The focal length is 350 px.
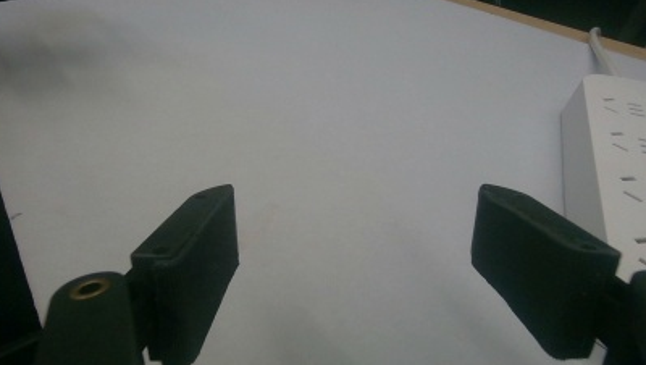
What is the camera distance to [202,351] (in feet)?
0.454

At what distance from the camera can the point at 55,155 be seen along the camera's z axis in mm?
219

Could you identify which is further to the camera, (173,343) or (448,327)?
(448,327)

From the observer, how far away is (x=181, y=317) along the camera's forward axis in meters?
0.066

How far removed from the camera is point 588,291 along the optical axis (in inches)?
2.65

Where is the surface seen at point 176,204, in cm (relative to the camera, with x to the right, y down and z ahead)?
(-8.2, 1.2, 19.4)

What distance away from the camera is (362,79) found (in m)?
0.302

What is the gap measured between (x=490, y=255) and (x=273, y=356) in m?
0.093

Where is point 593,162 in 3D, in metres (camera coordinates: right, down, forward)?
(0.142, -0.011, 0.185)

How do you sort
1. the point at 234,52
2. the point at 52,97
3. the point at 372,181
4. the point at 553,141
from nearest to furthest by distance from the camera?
the point at 372,181, the point at 553,141, the point at 52,97, the point at 234,52

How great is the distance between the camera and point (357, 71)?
314 millimetres

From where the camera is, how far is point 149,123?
0.248 m

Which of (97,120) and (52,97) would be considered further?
(52,97)

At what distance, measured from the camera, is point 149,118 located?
25.3 cm

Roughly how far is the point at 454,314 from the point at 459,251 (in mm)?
35

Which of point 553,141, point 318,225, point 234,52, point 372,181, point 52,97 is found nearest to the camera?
point 318,225

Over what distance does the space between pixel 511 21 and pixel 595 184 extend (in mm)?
312

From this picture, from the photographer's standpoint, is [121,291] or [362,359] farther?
[362,359]

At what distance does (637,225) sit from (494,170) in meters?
0.080

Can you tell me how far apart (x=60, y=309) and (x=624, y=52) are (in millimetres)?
512

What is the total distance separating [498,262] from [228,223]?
0.068m

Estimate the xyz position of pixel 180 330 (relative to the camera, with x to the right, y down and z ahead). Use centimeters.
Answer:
(-2.7, 2.8, 6.7)

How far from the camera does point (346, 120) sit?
0.258 metres
